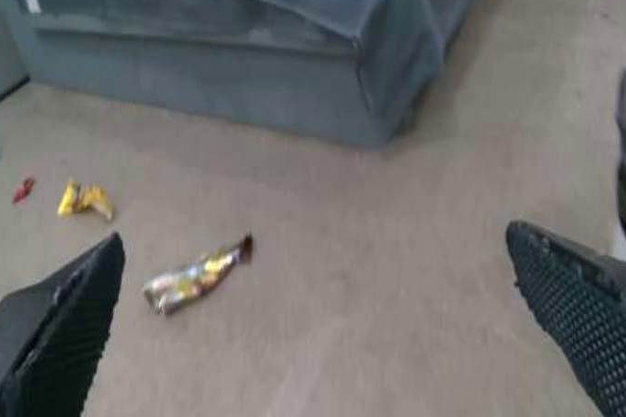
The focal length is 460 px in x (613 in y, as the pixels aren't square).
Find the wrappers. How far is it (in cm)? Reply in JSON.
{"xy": [195, 273], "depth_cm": 82.1}
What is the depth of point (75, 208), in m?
1.072
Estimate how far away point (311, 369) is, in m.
0.665
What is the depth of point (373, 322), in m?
0.693
